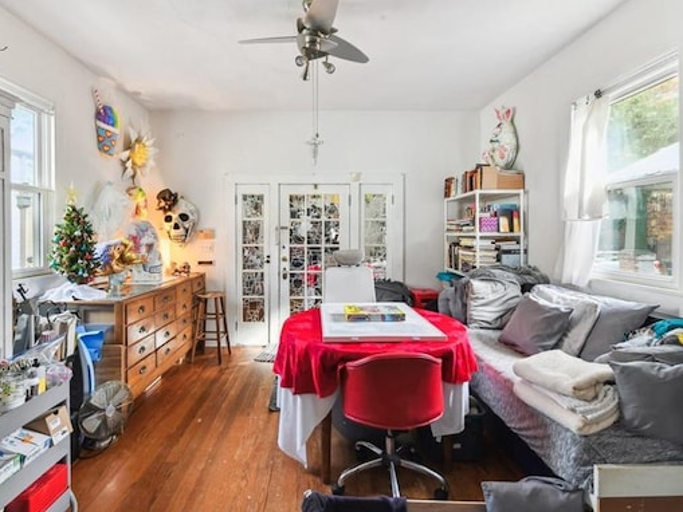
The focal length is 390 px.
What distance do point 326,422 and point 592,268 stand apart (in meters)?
2.14

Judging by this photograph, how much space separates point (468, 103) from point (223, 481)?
425 centimetres

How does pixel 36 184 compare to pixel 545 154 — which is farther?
pixel 545 154

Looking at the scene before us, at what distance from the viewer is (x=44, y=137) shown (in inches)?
108

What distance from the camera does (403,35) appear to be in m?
2.81

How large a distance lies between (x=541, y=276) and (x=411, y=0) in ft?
7.83

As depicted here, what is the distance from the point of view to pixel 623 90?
265cm

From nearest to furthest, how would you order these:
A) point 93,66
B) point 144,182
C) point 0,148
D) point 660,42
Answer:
point 0,148
point 660,42
point 93,66
point 144,182

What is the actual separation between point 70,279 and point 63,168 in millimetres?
923

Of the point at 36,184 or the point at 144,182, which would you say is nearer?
the point at 36,184

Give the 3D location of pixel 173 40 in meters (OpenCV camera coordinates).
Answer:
(-1.23, -1.57, 2.75)

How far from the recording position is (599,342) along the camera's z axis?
233 cm

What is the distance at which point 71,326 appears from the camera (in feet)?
6.79

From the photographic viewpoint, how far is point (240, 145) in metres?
4.48

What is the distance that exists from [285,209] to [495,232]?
226cm

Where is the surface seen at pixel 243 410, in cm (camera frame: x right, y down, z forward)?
(-75, 118, 294)

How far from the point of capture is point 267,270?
4561mm

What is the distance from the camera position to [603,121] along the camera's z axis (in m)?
2.73

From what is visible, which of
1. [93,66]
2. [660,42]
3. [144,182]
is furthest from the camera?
[144,182]

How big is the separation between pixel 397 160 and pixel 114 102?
10.0 ft

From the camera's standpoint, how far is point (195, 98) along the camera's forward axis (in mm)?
3970

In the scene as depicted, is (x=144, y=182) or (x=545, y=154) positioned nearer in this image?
(x=545, y=154)

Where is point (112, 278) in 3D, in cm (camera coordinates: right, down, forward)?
(-179, 17, 291)
